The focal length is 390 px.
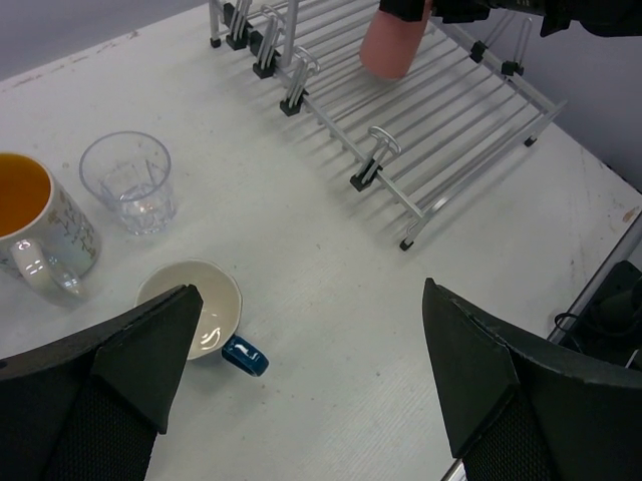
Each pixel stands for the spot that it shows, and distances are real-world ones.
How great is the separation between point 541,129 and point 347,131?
0.294m

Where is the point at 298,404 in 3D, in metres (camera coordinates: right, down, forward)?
(-0.029, 0.163, 0.396)

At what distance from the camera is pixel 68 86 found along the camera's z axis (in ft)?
1.659

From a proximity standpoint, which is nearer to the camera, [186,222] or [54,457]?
[54,457]

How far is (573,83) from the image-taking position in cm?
62.9

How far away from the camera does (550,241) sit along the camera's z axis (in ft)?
1.770

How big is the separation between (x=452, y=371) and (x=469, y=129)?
0.557m

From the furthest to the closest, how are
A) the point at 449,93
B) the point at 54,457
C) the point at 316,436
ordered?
1. the point at 449,93
2. the point at 316,436
3. the point at 54,457

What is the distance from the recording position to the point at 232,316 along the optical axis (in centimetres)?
31.5

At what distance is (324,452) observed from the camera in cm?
38.2

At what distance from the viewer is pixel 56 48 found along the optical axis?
0.529 m

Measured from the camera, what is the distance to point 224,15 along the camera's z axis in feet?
1.650

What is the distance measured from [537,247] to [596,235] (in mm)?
106

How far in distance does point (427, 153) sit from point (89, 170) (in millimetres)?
424

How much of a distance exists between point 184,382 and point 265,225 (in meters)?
0.193

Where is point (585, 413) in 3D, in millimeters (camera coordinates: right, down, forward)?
(42, 27, 62)

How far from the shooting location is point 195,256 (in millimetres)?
441

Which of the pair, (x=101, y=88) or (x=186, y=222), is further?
(x=101, y=88)

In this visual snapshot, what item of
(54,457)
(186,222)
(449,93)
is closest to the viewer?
(54,457)

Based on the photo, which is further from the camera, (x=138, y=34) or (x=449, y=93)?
(x=449, y=93)

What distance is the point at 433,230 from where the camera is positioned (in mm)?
512

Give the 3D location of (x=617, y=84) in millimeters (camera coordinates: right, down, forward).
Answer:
(440, -241, 586)
